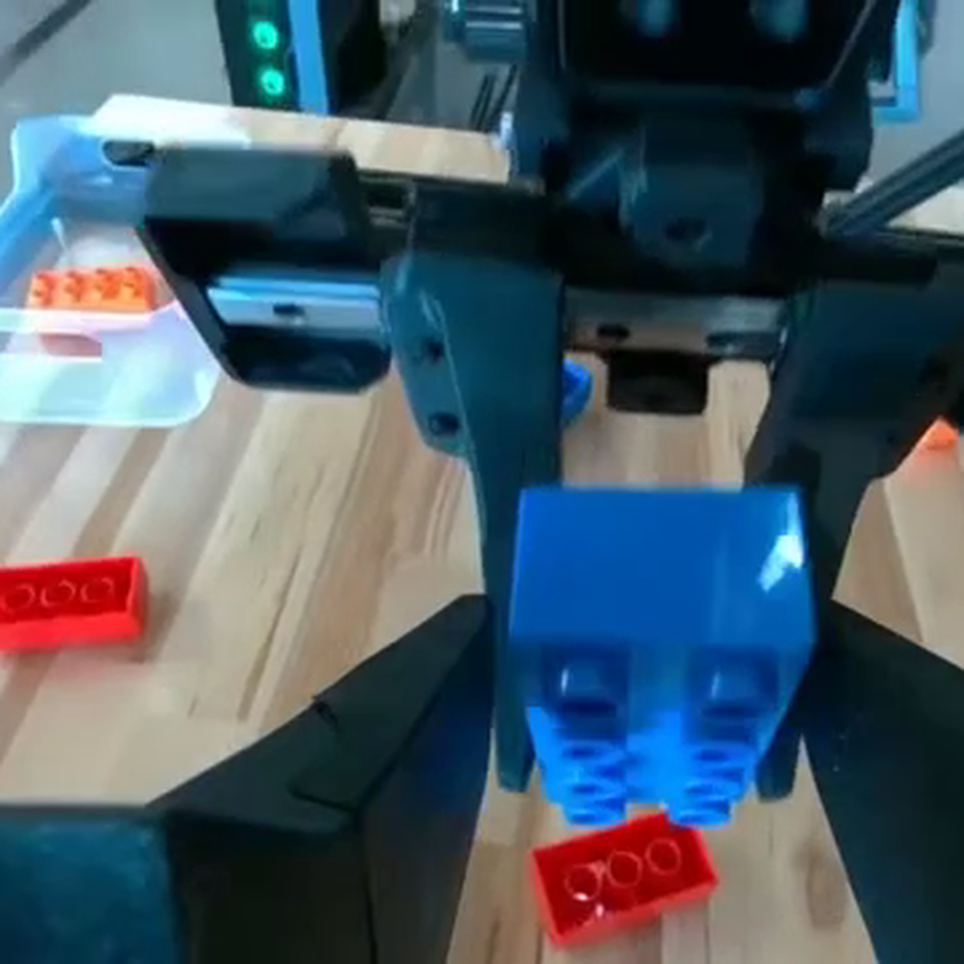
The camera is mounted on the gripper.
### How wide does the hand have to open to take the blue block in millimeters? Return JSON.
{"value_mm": 30}

